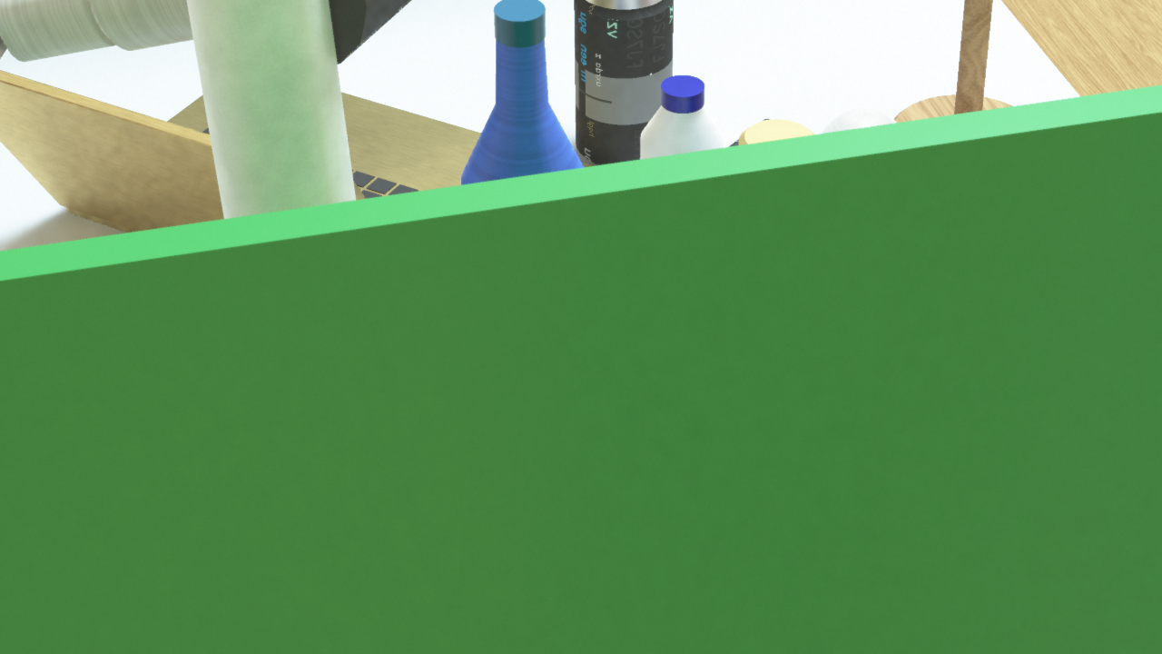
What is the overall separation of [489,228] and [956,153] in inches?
7.52

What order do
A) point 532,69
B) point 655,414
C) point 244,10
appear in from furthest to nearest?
point 532,69, point 244,10, point 655,414

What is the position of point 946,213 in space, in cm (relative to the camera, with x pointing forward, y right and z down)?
(102.2, 14.8, -4.6)

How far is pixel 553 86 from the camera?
197.9 centimetres

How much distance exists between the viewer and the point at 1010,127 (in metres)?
1.011

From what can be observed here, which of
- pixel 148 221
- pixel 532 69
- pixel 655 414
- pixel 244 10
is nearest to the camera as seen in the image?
pixel 655 414

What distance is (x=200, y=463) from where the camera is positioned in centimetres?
100.0

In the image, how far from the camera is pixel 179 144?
158.3 cm

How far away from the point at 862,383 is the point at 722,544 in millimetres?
97

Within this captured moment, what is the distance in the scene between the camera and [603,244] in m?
0.988

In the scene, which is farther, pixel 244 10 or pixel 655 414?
pixel 244 10

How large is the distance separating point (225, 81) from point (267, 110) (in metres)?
0.026

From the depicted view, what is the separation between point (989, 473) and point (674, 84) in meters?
0.655

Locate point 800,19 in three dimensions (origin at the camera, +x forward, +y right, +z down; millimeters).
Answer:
(2064, 179, -252)

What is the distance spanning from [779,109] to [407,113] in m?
0.287

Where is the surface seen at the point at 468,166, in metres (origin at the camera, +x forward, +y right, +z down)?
(1.512, -0.067, -0.096)

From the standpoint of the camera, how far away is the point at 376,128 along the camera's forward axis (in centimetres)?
190.7

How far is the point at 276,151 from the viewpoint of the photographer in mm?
1299

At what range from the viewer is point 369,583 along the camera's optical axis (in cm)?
105.8

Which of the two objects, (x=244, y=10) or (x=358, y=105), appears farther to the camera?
(x=358, y=105)

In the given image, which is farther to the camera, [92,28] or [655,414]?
[92,28]

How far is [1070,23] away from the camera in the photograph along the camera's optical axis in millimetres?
3930

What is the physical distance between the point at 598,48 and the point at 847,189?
2.731 ft
